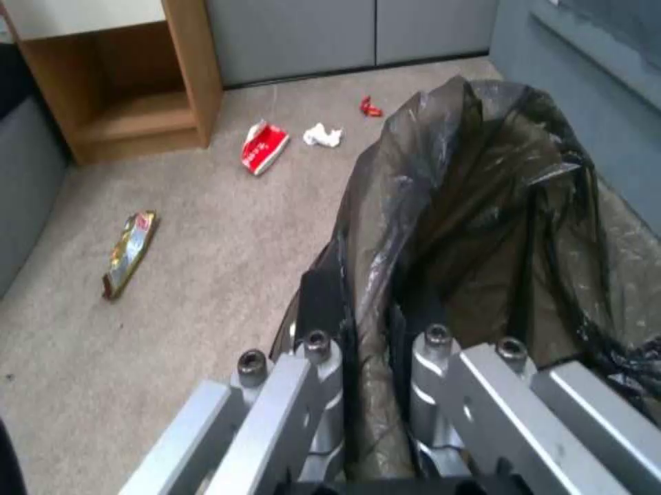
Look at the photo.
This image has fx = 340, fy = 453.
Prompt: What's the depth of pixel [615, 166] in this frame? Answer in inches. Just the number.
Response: 27.0

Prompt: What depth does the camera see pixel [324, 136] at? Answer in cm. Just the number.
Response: 98.0

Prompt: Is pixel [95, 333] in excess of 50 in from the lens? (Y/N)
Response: N

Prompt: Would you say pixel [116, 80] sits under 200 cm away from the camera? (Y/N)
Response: Y

